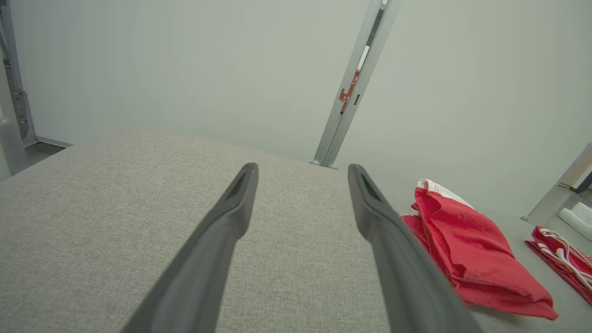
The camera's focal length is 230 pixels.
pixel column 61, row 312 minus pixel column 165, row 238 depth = -3.0 inches
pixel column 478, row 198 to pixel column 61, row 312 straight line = 47.4 inches
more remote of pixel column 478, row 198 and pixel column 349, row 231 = Pixel column 478, row 198
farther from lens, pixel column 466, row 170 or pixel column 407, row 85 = Pixel column 466, row 170
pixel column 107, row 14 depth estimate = 23.4 inches
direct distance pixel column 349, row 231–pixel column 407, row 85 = 23.3 inches
